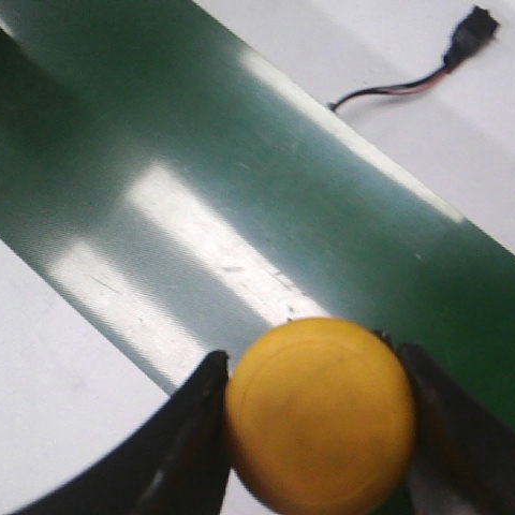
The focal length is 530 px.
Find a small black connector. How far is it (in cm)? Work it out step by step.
Location: (479, 26)
Opposite edges: (455, 29), (477, 51)
Apparent span = sqrt((477 - 455)^2 + (51 - 29)^2) = 31 px
Actual span: about 2.0 cm
Distance from the camera = focal length * actual span / apparent span = 530 * 2.0 / 31 = 34.2 cm
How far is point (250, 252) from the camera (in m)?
0.242
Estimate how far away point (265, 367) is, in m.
0.095
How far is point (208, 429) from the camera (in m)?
0.087
